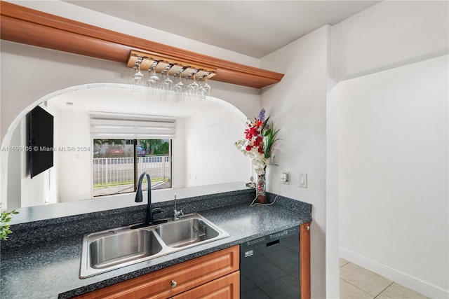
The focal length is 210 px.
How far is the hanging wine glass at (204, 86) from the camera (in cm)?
162.2
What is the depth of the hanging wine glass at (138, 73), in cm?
142.9
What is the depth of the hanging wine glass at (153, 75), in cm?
145.2
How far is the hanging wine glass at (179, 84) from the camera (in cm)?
155.3
